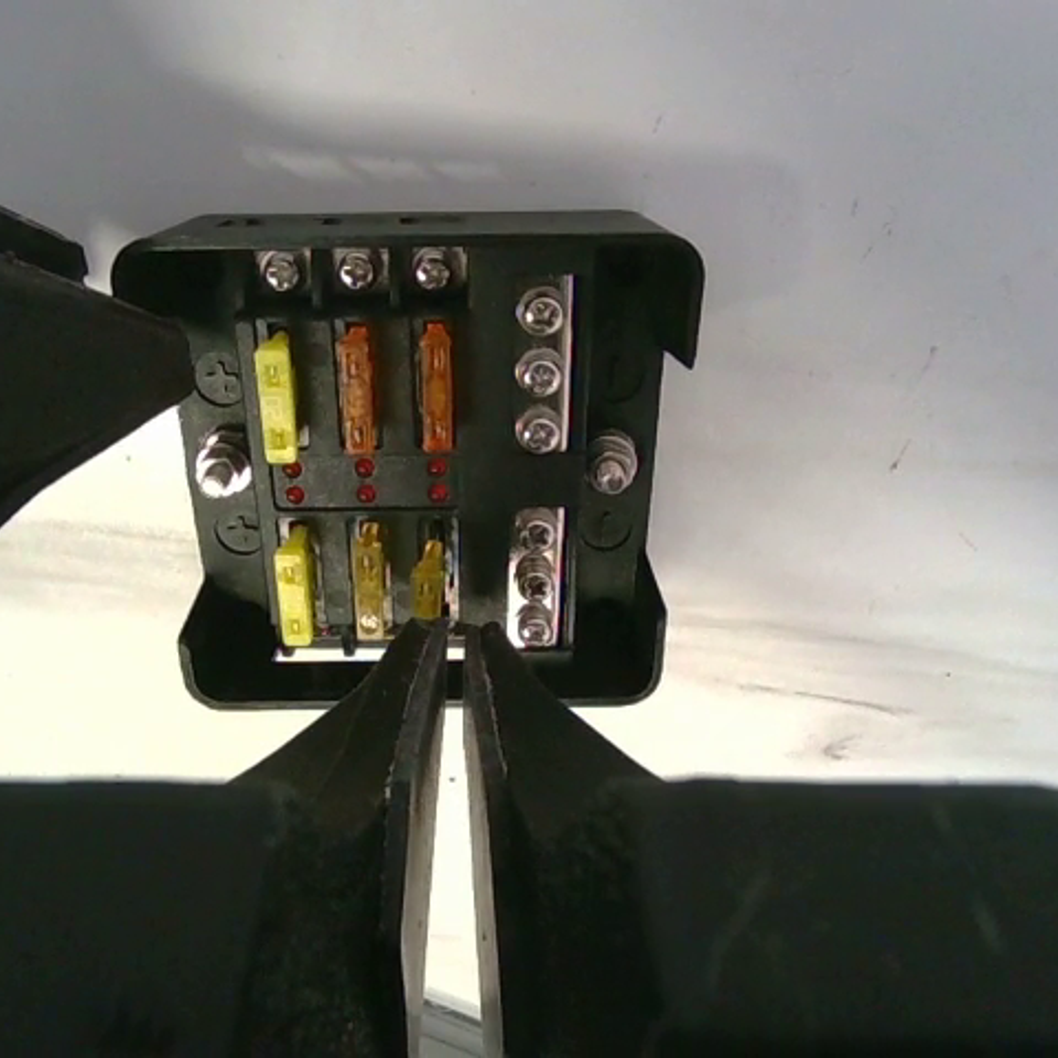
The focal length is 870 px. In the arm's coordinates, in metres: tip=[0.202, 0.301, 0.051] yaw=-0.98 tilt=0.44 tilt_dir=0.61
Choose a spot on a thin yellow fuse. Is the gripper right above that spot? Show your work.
Thin yellow fuse: at (274, 353)
Where the gripper would land: (438, 618)
Error right in the image ≈ -0.024 m
Error up in the image ≈ 0.049 m
Image right, in the arm's axes = (cos(yaw), sin(yaw)) = (cos(-0.98), sin(-0.98)) = (0.557, -0.830)
Image up, in the arm's axes = (-sin(yaw), cos(yaw)) = (0.830, 0.557)
Move = error right × image right + error up × image up = -0.024 × (0.557, -0.830) + 0.049 × (0.830, 0.557) = (0.027, 0.047) m
Goal = tip + move = (0.202, 0.301) + (0.027, 0.047) = (0.229, 0.348) m
Distance to move = √(0.027² + 0.047²) = 0.054 m
Lined up (within 0.02 m)? 0.054 ≥ 0.02, so no
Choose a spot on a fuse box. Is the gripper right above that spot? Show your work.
Fuse box: at (422, 413)
Where the gripper would land: (438, 618)
Error right in the image ≈ -0.001 m
Error up in the image ≈ 0.038 m
Image right, in the arm's axes = (cos(yaw), sin(yaw)) = (cos(-0.98), sin(-0.98)) = (0.557, -0.830)
Image up, in the arm's axes = (-sin(yaw), cos(yaw)) = (0.830, 0.557)
Move = error right × image right + error up × image up = -0.001 × (0.557, -0.830) + 0.038 × (0.830, 0.557) = (0.031, 0.022) m
Goal = tip + move = (0.202, 0.301) + (0.031, 0.022) = (0.233, 0.323) m
Distance to move = √(0.031² + 0.022²) = 0.038 m
Lined up (within 0.02 m)? 0.038 ≥ 0.02, so no
